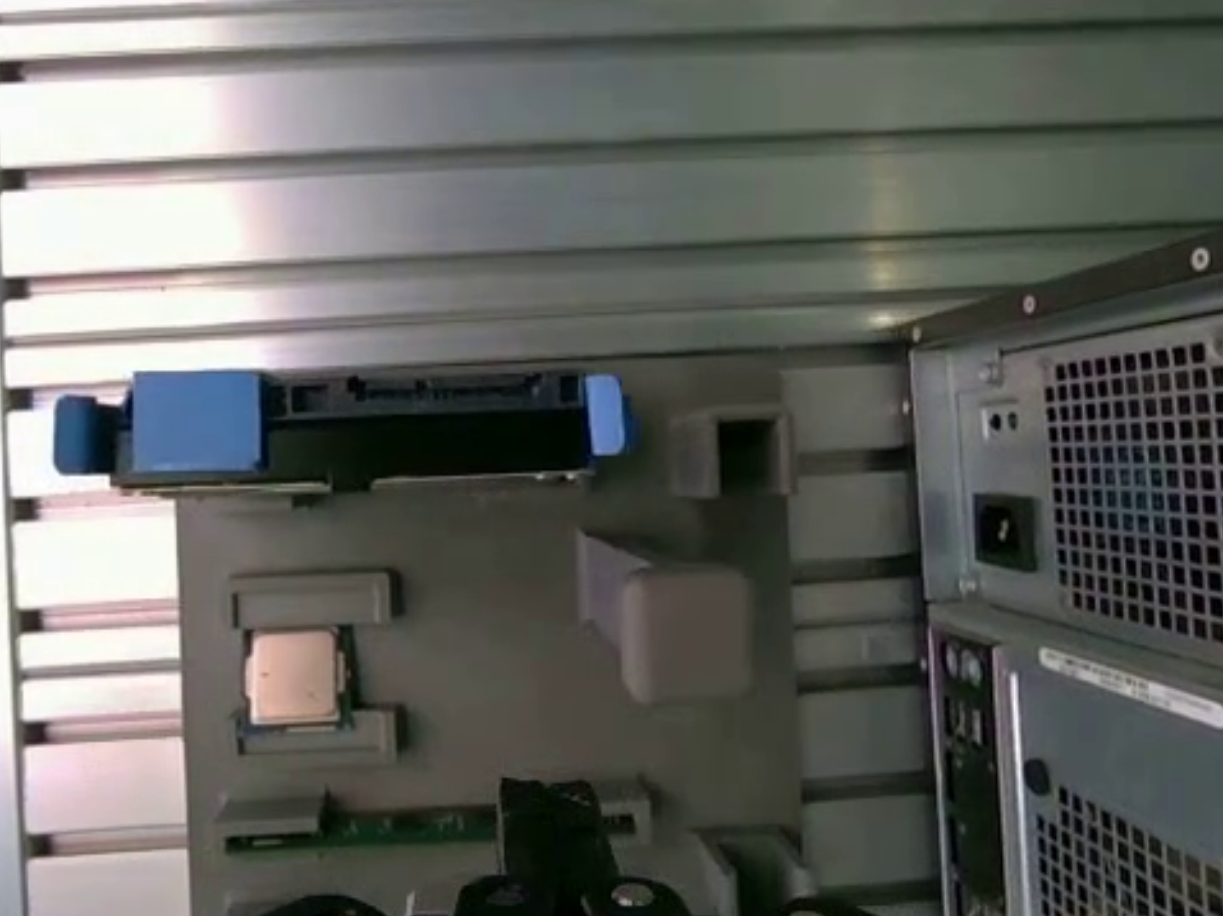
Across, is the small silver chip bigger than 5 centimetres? No
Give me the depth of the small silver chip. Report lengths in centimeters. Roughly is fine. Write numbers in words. Thirty-five centimetres
